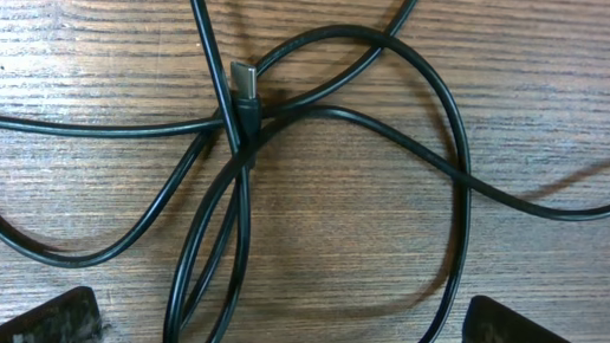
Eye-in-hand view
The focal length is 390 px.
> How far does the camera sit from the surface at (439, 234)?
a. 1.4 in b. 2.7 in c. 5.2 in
c
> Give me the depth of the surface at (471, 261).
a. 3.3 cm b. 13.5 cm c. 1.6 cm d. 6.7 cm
b
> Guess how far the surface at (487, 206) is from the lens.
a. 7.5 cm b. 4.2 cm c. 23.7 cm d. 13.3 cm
d
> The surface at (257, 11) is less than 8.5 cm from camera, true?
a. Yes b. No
b
